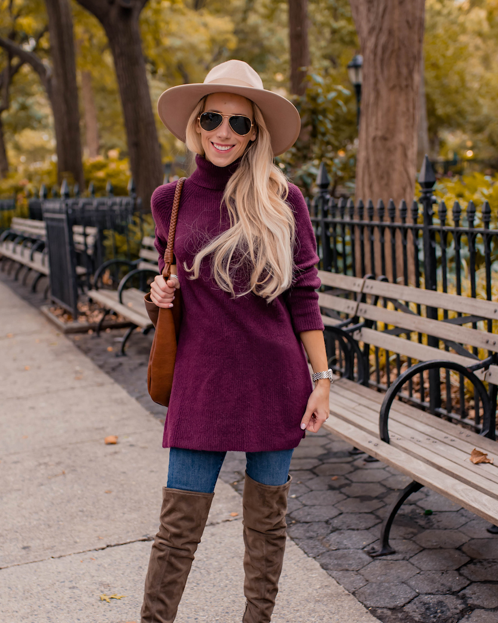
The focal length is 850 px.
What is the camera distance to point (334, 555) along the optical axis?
12.2ft

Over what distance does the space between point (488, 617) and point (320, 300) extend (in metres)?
2.87

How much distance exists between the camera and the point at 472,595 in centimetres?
332

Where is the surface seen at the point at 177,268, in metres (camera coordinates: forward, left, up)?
(2.60, 0.22, 0.13)

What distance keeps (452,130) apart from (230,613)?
28993 millimetres

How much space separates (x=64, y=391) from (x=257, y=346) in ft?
14.7

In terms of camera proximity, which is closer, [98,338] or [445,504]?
[445,504]

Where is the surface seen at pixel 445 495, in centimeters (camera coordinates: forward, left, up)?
(325, -75, -70)

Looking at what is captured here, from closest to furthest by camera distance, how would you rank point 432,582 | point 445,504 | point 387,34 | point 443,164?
point 432,582 → point 445,504 → point 387,34 → point 443,164

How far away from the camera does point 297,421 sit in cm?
261

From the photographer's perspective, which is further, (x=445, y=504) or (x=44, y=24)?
(x=44, y=24)

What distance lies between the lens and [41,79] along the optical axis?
20.8 metres

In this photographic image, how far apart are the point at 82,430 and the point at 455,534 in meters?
2.75

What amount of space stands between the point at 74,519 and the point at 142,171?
28.2ft

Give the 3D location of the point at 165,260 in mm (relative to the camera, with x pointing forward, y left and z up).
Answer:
(2602, 257, 156)

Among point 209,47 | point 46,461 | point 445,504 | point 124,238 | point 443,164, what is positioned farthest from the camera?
point 209,47

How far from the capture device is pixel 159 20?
20.1 meters

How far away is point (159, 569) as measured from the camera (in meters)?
2.55

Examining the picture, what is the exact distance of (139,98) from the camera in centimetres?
1223

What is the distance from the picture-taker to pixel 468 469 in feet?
11.4

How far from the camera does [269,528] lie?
2.67 metres

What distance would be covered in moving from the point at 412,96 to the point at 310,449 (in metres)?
3.88

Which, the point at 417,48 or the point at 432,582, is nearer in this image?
the point at 432,582
